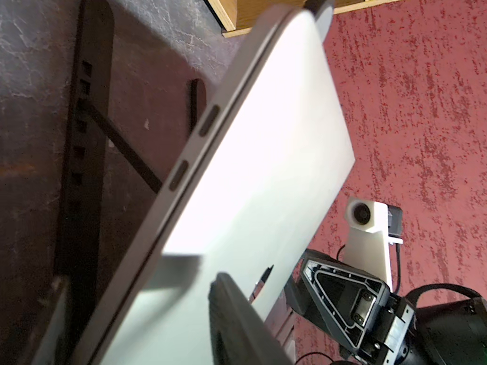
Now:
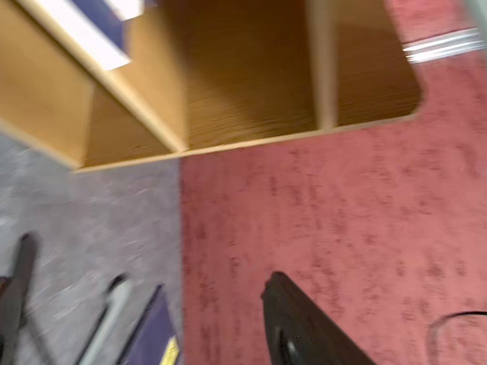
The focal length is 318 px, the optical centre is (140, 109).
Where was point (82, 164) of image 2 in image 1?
[235, 27]
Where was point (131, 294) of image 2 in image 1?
hidden
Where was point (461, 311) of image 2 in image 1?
out of view
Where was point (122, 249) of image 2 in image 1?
hidden
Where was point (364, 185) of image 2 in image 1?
out of view
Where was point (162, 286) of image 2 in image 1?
hidden
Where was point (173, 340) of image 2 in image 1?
hidden
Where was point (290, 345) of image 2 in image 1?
on the gripper
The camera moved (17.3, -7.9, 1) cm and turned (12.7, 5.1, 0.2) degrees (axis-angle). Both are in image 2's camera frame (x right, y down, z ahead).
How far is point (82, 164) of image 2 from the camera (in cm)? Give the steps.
Same point in image 1: (235, 27)
Lens distortion: small, but non-square pixels can throw off triangulation
Depth ≈ 44.6 cm
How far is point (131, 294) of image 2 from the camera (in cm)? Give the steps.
Same point in image 1: hidden, so can't triangulate
Depth ≈ 53.0 cm
